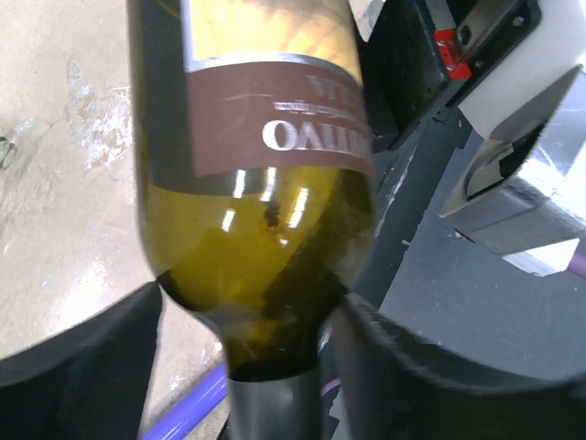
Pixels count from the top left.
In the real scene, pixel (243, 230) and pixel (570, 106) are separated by 8 cm, point to point.
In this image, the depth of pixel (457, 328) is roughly 54 cm.
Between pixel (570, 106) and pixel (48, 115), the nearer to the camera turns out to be pixel (570, 106).
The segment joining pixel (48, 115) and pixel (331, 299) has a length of 42 cm.
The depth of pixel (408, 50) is 16 cm.
